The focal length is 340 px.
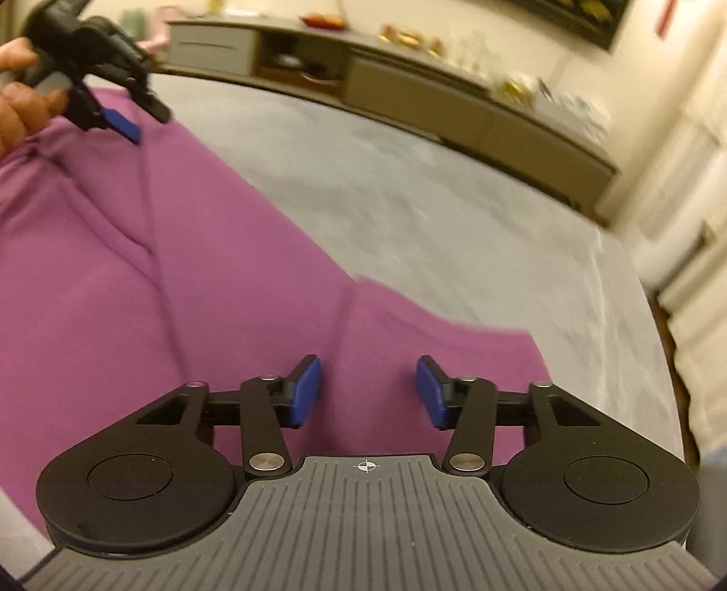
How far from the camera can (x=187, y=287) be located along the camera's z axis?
0.158 metres

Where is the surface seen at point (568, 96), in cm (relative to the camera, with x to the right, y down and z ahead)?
(90.8, -90.7, 117.0)

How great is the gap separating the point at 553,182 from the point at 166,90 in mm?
1337

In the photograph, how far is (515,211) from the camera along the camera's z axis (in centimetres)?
37.2

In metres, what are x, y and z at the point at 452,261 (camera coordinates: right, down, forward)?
(0.069, -0.027, 0.281)

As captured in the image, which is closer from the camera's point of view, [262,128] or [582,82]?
[262,128]

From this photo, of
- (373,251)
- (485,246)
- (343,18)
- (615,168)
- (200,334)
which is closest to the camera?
(200,334)

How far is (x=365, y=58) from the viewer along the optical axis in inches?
42.46

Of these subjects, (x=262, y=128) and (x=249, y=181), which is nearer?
(x=249, y=181)

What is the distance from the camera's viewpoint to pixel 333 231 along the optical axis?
0.880 ft

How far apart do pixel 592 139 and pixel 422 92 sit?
0.851 m

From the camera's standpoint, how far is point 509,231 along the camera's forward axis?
336 mm

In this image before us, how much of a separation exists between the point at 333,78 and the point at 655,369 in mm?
1546

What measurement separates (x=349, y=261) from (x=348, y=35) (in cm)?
146.0

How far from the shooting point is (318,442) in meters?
0.130

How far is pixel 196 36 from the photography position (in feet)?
3.696

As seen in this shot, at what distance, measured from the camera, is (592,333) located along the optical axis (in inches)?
10.71

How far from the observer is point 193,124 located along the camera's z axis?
334 millimetres

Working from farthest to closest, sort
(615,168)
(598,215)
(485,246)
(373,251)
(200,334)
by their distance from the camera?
(598,215) > (615,168) > (485,246) > (373,251) > (200,334)

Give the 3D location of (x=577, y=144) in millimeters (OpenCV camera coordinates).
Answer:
(805, -580, 1052)

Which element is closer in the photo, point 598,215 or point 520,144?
point 520,144

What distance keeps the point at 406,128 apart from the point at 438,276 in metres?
1.160

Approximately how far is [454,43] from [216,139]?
1431mm
